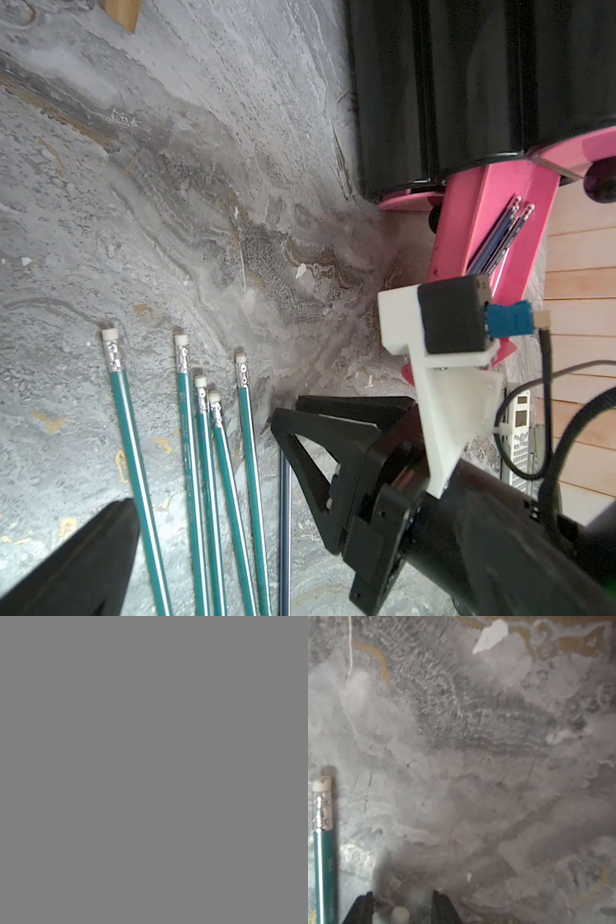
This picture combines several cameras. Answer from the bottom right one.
> I'd like the distance from the camera to the grey marble tabletop at [487, 737]. Measure in cm.
9.2
> Could you work out the distance between the spot at pixel [444, 853] and the grey marble tabletop at [487, 737] in cm?
4.2
> What depth does the camera see the spot at pixel [558, 912] at in cm?
10.0
> Camera distance of the spot at pixel [326, 746] in cm?
8.9
> Please report the distance between the lens and the spot at pixel [608, 780]. Measure in cm.
9.6
> What's the depth of the spot at pixel [601, 732] in this frame in cm?
9.4
> The spot at pixel [601, 732] to the spot at pixel [411, 752], how far in cm?
6.3
